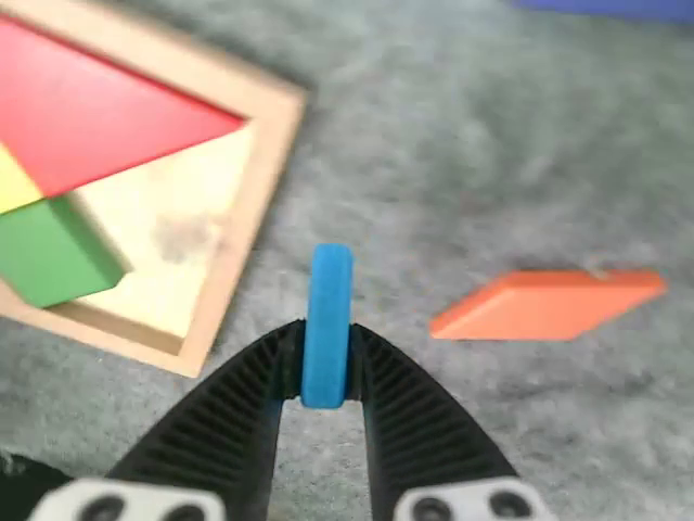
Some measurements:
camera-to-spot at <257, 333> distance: 0.189 metres
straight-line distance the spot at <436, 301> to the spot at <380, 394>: 0.077 metres
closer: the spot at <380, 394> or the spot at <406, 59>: the spot at <380, 394>
